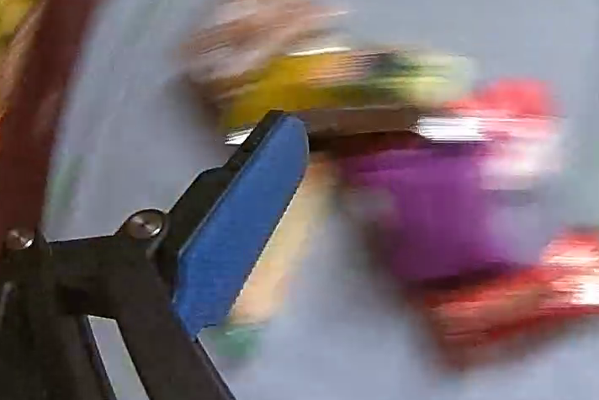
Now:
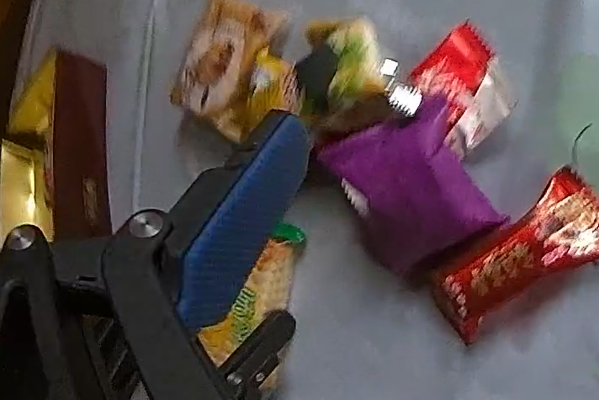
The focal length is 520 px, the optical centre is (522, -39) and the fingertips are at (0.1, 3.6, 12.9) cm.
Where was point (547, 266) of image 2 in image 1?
[558, 309]
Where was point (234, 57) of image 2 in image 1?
[259, 37]
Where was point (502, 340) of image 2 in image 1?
[492, 372]
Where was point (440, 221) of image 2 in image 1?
[461, 247]
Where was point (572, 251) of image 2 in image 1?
[586, 300]
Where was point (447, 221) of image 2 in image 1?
[468, 250]
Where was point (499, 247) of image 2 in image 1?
[514, 283]
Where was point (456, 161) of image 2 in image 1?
[491, 196]
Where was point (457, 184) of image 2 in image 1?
[487, 217]
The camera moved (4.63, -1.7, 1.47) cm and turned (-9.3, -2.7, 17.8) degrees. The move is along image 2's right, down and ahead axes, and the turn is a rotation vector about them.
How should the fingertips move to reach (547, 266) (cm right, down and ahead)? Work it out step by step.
Match in image 1: (558, 309)
Lens distortion: too large to triangulate
Estimated depth ≈ 16.2 cm
Right of the camera ≈ 0.9 cm
Down from the camera ≈ 10.9 cm
From the fingertips = (right, down, depth) - fingertips = (0.9, 10.9, 16.2) - (0.1, 3.6, 12.9) = (0.8, 7.3, 3.3) cm
Between the fingers? no
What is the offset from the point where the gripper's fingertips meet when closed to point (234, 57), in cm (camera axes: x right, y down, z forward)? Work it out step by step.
Match in image 1: (259, 37)
Lens distortion: too large to triangulate
Estimated depth ≈ 25.4 cm
Right of the camera ≈ -16.1 cm
Down from the camera ≈ 5.4 cm
From the fingertips = (right, down, depth) - fingertips = (-16.1, 5.4, 25.4) - (0.1, 3.6, 12.9) = (-16.2, 1.8, 12.5) cm
Between the fingers? no
